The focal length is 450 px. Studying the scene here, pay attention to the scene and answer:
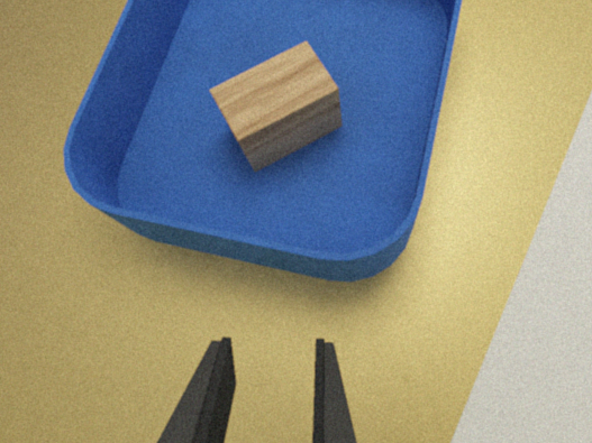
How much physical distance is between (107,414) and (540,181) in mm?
243

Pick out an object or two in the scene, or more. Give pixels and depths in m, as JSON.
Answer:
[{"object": "block", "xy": [280, 105], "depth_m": 0.218}, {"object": "tray", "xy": [238, 24], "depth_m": 0.283}]

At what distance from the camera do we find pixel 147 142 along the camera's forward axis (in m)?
0.264

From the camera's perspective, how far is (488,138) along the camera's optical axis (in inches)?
9.36

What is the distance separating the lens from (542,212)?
0.220 meters

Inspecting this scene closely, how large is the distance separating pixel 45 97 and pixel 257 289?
0.588ft

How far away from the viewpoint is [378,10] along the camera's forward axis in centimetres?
27.1

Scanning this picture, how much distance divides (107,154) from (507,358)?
0.736 feet

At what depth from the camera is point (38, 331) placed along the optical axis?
0.788 ft

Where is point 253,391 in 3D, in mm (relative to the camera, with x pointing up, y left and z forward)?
(-80, 20, 214)

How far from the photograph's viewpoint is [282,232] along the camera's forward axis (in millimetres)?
235

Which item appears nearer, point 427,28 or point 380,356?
point 380,356

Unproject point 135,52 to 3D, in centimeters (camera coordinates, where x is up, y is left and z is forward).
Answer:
(9.0, 8.5, 25.4)

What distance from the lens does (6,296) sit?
0.249 meters

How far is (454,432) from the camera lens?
0.195 m

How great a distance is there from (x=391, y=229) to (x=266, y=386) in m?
0.097
